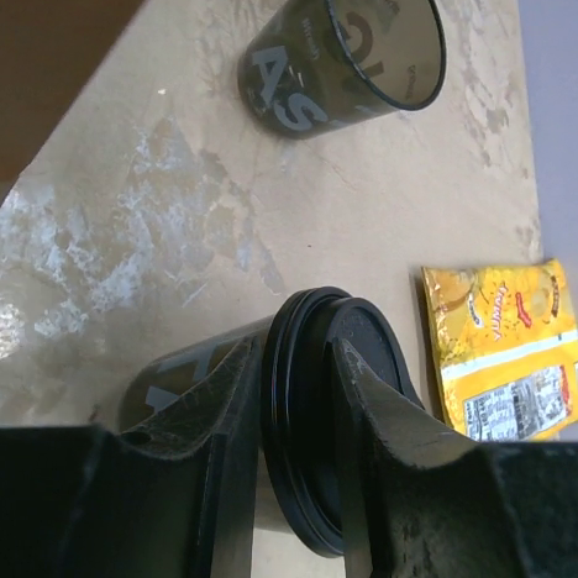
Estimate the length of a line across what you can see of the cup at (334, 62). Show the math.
Real size ≈ 11.3 cm
Edge pixels: (240, 62), (445, 62)
Size in pixels = 445 - 240 = 205 px
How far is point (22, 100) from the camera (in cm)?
10.9
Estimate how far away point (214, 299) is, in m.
0.263
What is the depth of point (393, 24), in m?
0.273
